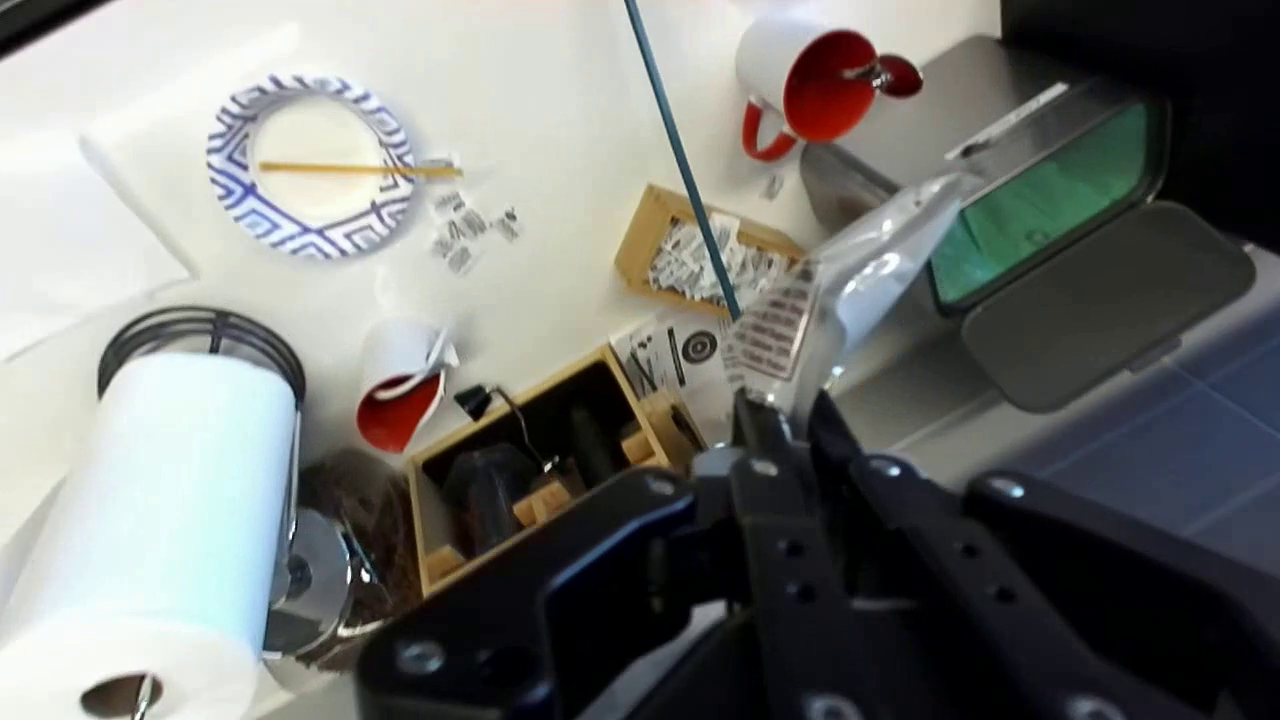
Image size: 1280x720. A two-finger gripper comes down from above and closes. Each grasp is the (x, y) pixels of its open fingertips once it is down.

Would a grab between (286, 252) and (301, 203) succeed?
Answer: Yes

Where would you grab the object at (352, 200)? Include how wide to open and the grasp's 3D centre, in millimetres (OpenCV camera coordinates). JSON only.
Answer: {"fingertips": [[200, 201], [280, 174]], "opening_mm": 65, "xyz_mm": [-328, -142, 596]}

